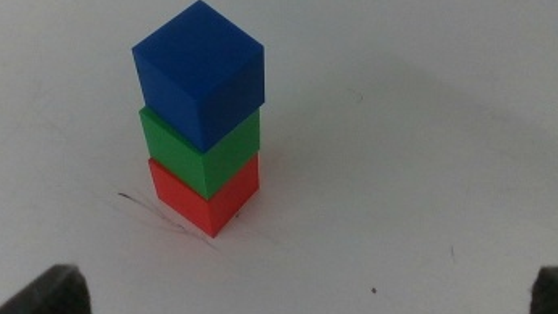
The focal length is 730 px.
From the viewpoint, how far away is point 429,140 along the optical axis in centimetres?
53.9

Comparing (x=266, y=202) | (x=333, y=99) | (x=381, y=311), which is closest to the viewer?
(x=381, y=311)

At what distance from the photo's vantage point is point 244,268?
19.04 inches

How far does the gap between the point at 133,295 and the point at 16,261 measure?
3.21 inches

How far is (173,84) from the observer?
0.371 meters

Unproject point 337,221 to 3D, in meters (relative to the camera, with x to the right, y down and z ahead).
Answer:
(0.040, 0.044, 0.503)

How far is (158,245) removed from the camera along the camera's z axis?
491 millimetres

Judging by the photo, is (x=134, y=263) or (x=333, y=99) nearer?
(x=134, y=263)

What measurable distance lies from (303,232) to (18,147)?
0.214m

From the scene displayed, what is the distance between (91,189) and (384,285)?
21.1 cm

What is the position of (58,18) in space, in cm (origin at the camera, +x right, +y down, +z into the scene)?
(-17.6, -11.1, 57.8)

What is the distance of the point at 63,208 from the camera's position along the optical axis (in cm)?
50.3

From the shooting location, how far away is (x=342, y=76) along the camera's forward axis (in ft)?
1.857

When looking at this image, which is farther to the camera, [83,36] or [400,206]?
[83,36]

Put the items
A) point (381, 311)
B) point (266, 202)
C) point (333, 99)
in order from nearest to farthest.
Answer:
point (381, 311) < point (266, 202) < point (333, 99)

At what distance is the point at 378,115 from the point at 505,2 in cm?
16.4

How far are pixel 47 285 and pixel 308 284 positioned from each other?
15.09 inches

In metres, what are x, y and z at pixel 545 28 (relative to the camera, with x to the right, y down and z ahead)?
(0.219, -0.106, 0.598)

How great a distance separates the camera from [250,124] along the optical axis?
0.431 metres

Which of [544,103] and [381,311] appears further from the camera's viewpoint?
[544,103]

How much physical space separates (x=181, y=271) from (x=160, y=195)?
54mm

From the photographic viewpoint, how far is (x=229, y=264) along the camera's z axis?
0.485 m

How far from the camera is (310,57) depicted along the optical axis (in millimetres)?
573
